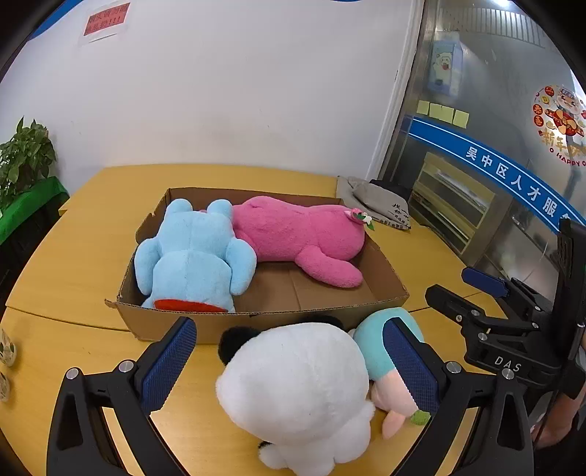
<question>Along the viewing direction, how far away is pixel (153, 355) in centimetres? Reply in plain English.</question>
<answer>The depth is 6.9 centimetres.</answer>
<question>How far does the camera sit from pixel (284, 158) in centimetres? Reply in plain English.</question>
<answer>Approximately 92.8 centimetres.</answer>
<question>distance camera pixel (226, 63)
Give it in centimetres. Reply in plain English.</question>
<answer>Somewhere near 60.3 centimetres.</answer>
